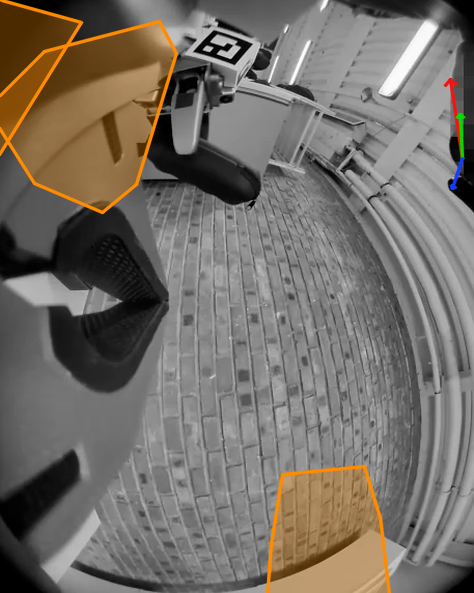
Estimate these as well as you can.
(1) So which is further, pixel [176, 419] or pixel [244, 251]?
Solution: pixel [244, 251]
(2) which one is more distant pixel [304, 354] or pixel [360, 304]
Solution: pixel [360, 304]
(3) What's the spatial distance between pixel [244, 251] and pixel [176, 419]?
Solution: approximately 70cm
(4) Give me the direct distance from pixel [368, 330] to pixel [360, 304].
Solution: approximately 15cm
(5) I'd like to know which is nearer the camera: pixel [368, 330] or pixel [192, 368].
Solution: pixel [192, 368]
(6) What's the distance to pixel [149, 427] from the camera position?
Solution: approximately 36cm
